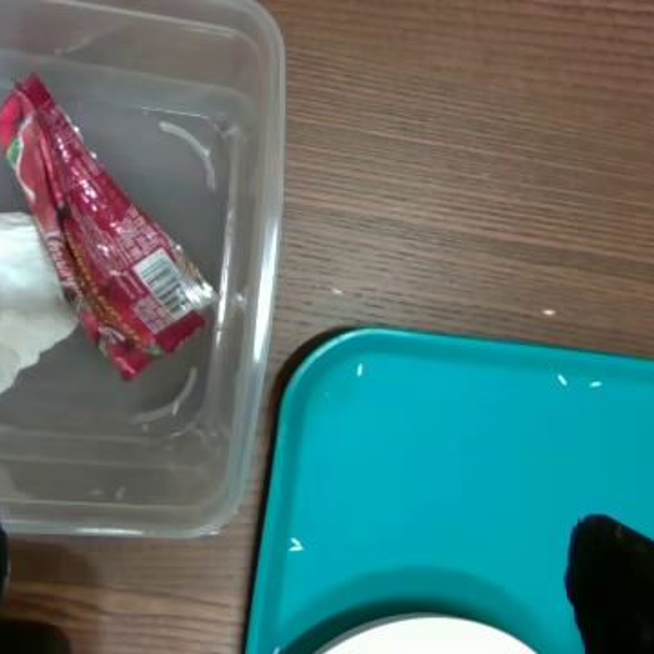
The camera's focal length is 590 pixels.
Estimate the straight-line distance from the gripper tips to the red-and-white crinkled wrapper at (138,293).
A: 4 inches
B: 8 inches
C: 2 inches
=> B
